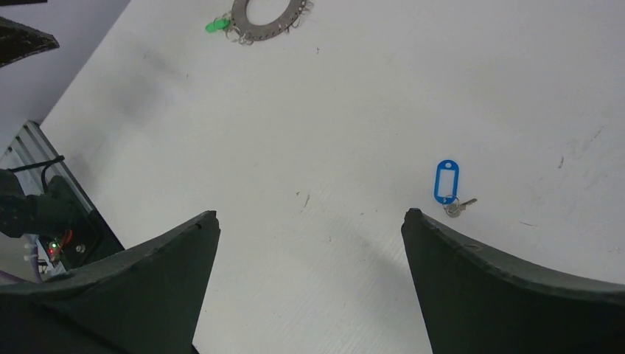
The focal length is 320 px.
[request] How much further along its pointing direction must the tool tip go to reach the level of the blue tag near 448,171?
[reply] 0.143 m
[request] Looking at the image, does the blue tag near 448,171 sit to the right of the end effector? Reply YES or NO.
[reply] YES
